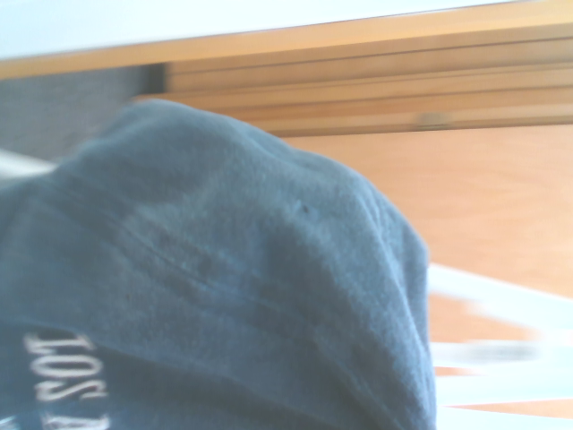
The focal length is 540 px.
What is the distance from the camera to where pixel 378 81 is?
1.473m

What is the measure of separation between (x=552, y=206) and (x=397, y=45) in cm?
57.2

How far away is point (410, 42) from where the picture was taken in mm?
1450

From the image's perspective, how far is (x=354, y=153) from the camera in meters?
1.473

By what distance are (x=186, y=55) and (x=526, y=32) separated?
1013mm

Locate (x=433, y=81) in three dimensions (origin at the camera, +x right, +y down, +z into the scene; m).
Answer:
(0.380, -0.335, 1.420)

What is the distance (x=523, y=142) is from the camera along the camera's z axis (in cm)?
133.0

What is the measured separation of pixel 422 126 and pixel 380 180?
176mm

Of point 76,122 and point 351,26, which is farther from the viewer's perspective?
point 76,122

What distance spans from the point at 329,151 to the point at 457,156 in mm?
336

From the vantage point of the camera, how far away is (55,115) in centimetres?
109.8

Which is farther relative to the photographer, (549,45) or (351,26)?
(549,45)

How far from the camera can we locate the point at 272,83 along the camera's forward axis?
158.2cm

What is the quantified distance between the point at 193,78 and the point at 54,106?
2.137ft

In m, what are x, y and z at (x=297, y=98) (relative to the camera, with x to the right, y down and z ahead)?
(0.028, -0.319, 1.548)

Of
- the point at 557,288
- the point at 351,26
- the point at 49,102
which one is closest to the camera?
the point at 351,26

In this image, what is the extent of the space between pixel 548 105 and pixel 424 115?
0.287 metres

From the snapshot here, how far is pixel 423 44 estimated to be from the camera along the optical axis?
144.0 centimetres

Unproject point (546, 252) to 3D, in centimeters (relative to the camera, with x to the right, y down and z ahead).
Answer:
(64.9, 10.6, 137.4)

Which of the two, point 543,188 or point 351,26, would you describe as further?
point 543,188

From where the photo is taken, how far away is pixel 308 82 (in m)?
1.543

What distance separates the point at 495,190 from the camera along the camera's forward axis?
4.485 ft

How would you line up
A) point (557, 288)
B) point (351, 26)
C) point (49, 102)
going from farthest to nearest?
point (557, 288) > point (49, 102) > point (351, 26)
